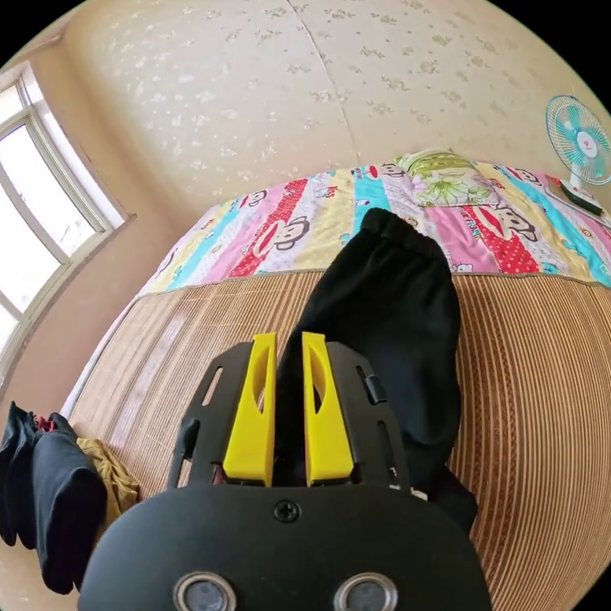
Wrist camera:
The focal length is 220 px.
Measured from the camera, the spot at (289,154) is 35.4 inches away.
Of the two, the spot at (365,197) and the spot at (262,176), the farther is the spot at (262,176).
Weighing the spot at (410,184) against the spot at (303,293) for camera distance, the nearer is the spot at (303,293).
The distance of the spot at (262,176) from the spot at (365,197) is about 23.9 inches.
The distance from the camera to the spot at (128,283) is 40.7 inches.
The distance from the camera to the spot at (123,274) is 39.8 inches.
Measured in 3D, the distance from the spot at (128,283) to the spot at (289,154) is 43.5 inches.
